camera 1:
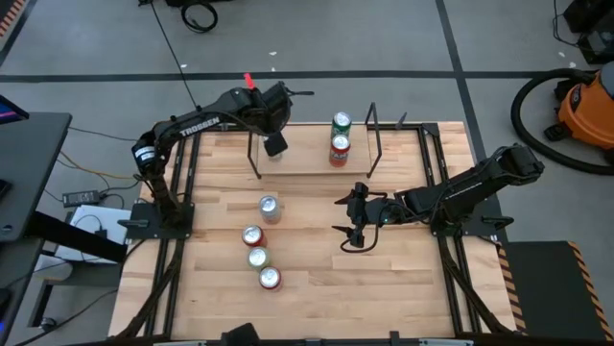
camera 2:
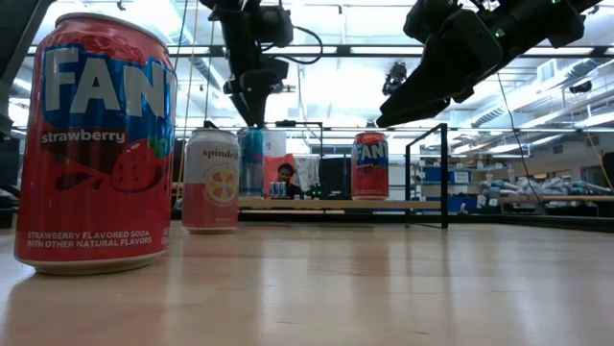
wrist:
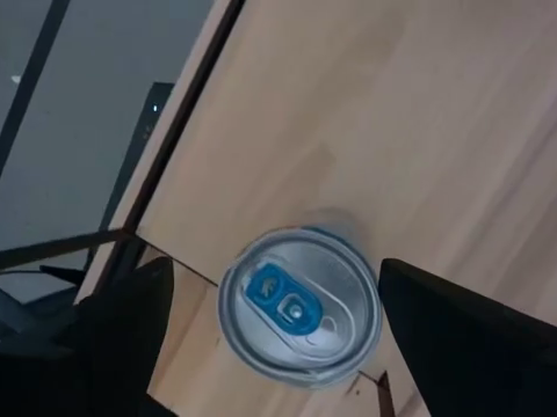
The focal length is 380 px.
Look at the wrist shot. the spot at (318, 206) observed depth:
24.5 cm.
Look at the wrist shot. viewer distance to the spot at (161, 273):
9.2 cm.
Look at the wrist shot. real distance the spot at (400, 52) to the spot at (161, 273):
20.8 cm.
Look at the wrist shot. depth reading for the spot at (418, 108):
23.4 cm.
